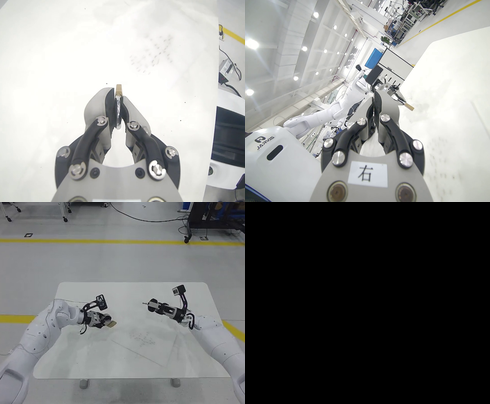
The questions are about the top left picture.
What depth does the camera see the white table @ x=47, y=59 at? 211 millimeters
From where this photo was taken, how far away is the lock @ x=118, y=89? 134 millimeters
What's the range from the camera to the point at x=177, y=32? 279 millimeters
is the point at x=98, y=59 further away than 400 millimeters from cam No
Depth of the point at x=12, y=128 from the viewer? 179 millimeters
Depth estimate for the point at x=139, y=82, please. 237 millimeters
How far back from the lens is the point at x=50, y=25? 225 millimeters
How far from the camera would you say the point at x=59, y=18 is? 232 millimeters
